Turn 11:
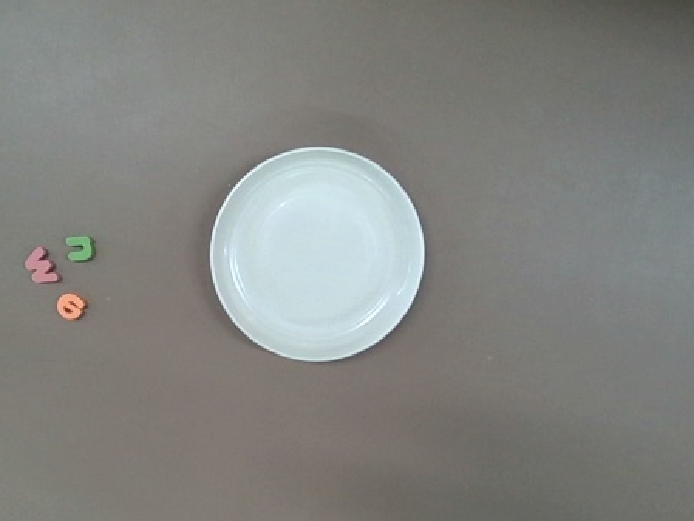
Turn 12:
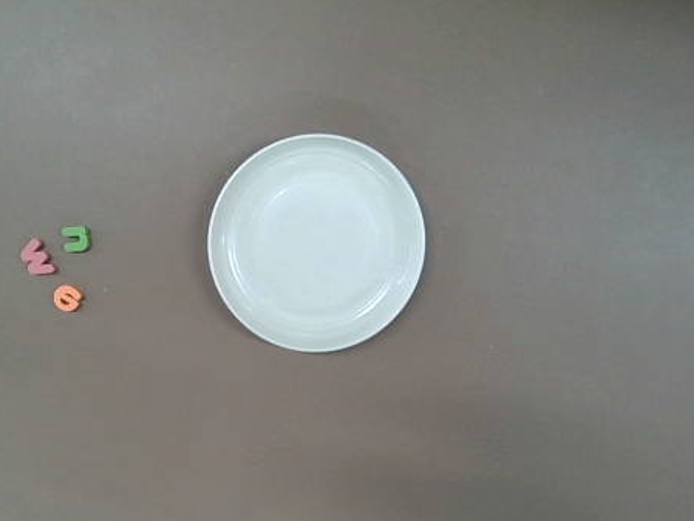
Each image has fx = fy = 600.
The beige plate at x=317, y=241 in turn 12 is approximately 0.200 m in width.
